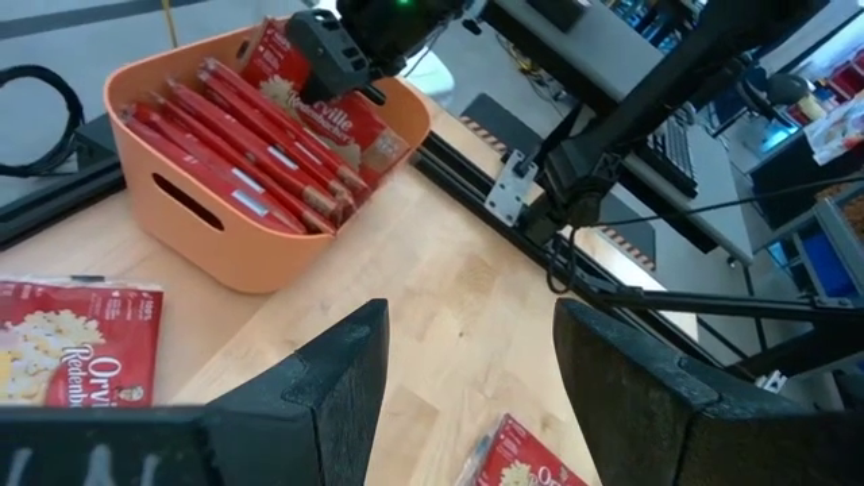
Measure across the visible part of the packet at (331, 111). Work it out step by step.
Actual size ≈ 16.1 cm
Edges: (253, 40), (390, 166)
Size in pixels = √((390 − 253)² + (166 − 40)²) = 186 px
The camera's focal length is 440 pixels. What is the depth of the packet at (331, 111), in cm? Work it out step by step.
Depth = focal length × actual size / size in pixels = 440 × 16.1 / 186 = 38.1 cm
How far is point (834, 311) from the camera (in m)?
0.509
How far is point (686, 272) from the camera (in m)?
2.826
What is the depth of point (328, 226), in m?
0.343
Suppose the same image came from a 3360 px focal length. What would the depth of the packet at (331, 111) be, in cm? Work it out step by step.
Depth = focal length × actual size / size in pixels = 3360 × 16.1 / 186 = 290.8 cm
